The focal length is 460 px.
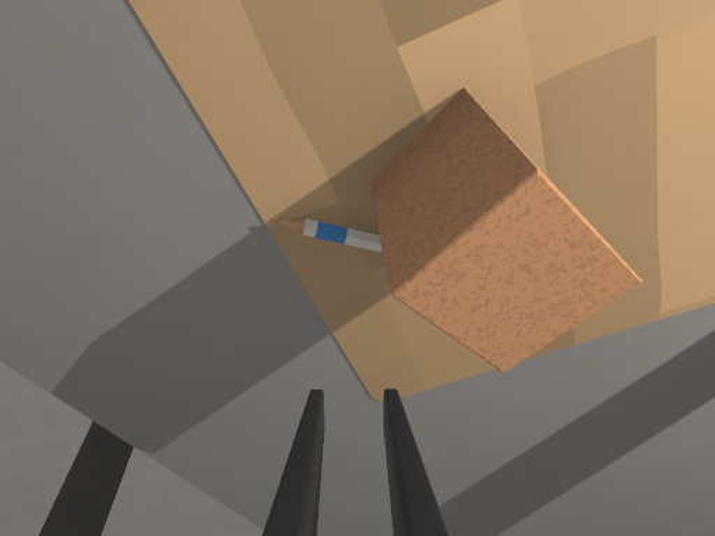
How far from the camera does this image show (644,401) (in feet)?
1.200

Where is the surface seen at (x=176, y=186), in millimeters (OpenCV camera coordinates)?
(-92, -42, 235)

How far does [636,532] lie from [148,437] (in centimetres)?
51.5

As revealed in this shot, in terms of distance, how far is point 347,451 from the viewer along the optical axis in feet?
1.254

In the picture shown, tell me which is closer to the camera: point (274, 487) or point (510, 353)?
point (510, 353)

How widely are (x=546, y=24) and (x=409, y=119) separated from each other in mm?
70

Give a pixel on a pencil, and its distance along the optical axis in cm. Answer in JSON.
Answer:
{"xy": [331, 232], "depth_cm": 24.5}

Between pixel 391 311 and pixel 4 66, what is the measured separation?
0.750ft

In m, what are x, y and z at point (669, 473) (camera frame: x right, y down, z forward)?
(0.295, 0.194, 0.435)

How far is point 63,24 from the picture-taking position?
19.0 centimetres

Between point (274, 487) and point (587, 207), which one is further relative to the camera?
point (274, 487)

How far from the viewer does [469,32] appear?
0.657ft

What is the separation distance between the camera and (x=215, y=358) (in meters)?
0.309

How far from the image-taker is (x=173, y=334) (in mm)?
295

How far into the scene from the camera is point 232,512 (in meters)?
1.787

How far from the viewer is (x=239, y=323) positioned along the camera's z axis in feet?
0.959

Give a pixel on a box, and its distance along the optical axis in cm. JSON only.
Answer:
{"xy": [489, 239], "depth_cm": 15.2}

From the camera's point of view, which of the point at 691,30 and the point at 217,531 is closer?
the point at 691,30

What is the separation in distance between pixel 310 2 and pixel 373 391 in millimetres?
251
